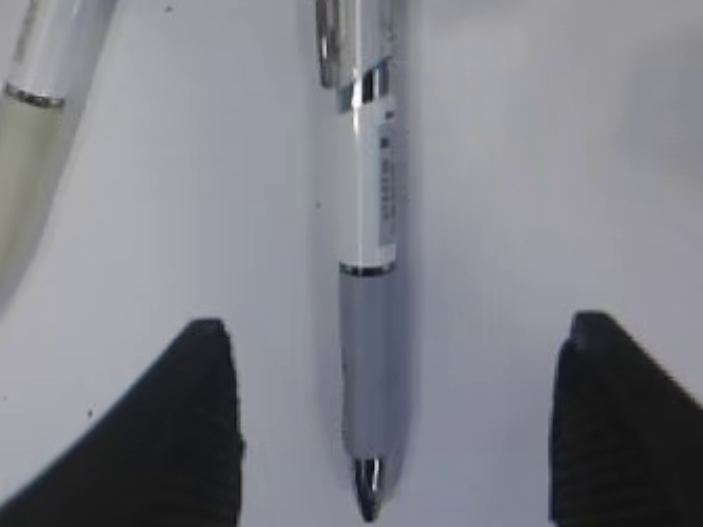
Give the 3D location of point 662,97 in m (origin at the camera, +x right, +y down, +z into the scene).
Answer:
(0.062, -0.033, 0.201)

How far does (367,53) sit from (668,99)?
6.2 cm

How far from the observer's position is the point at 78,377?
0.224m

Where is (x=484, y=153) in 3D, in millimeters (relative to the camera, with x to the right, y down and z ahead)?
(27, -22, 206)

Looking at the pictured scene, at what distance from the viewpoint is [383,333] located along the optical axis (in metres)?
0.210

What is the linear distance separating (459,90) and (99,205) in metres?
0.077

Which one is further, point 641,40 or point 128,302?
point 128,302

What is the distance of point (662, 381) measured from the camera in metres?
0.101

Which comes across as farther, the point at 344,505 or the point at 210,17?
the point at 344,505

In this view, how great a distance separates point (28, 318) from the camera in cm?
22.0

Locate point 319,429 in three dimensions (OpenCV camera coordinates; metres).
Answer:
(-0.007, 0.035, 0.225)

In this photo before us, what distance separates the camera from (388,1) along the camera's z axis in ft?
0.630

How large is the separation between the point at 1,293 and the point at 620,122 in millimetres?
132

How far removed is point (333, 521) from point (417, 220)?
0.069 meters

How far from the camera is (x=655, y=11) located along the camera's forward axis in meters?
0.196

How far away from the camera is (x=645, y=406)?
0.313 ft

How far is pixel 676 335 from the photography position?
0.709ft

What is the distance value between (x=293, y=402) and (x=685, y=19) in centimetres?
11.3

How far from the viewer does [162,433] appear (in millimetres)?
93

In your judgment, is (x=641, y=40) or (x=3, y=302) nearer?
(x=641, y=40)

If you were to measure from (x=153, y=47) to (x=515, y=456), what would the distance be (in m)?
0.115
